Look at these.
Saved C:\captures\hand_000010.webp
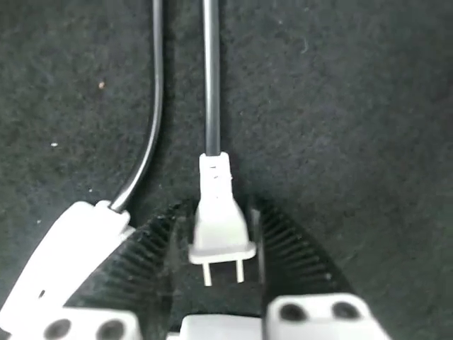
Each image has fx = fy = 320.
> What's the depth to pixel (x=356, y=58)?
9.8 centimeters.
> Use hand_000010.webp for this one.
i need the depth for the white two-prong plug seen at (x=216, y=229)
11.2 centimeters.
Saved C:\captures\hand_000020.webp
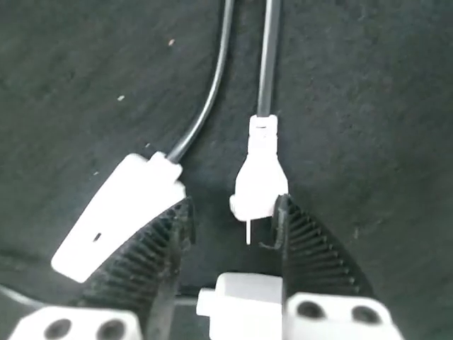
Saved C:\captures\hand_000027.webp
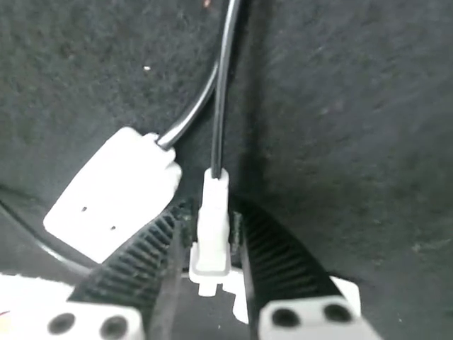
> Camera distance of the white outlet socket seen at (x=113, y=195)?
11.0 centimeters.
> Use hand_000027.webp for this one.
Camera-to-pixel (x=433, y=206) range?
10.9 centimeters.
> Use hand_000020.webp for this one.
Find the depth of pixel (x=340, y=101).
11.7 centimeters.
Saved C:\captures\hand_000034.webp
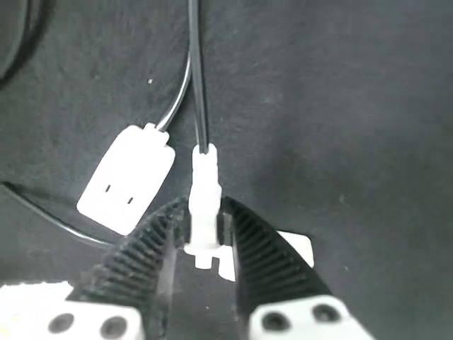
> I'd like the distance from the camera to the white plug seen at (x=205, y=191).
11.9 centimeters.
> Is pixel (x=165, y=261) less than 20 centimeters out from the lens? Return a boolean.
True
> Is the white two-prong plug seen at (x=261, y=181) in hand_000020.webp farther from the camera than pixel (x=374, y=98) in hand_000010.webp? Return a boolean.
True
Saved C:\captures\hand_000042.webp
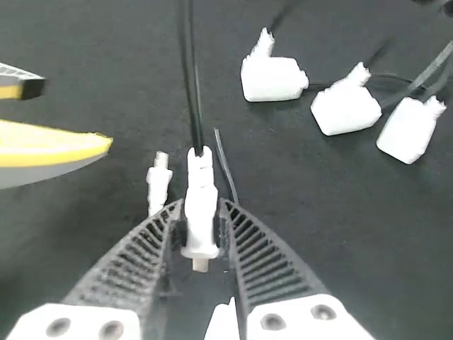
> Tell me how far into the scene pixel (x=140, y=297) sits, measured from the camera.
8.2 centimeters.
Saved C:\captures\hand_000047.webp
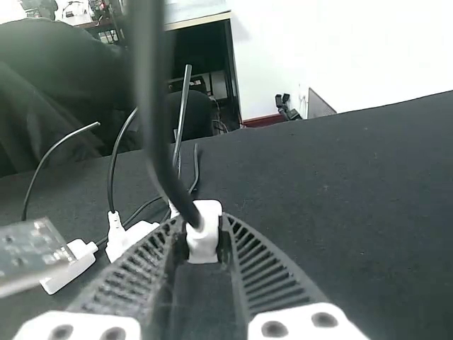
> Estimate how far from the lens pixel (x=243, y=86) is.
142.5 centimeters.
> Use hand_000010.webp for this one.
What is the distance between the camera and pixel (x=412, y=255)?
12.9 centimeters.
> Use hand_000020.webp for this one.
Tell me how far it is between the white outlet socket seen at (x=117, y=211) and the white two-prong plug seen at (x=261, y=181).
5.6 centimeters.
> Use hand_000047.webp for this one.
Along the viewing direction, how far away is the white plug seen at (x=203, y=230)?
11.9 centimeters.
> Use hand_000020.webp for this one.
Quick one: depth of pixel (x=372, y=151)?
12.5 centimeters.
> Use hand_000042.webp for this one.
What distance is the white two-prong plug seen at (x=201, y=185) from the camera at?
12.9 centimeters.
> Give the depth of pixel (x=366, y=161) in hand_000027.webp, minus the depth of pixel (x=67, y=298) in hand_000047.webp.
-17.7 centimeters.
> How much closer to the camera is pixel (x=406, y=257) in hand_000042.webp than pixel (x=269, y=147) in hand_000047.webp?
17.7 centimeters.
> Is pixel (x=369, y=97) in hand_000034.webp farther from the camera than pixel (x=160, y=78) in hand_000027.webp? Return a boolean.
True
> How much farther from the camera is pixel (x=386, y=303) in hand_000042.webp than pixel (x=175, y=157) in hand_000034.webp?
4.7 centimeters.
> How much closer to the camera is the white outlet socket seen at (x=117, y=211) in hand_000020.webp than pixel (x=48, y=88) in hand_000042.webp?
16.2 centimeters.
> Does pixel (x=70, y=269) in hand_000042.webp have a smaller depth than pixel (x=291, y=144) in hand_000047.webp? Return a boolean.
True
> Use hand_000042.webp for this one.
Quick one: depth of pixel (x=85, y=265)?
21.5 centimeters.
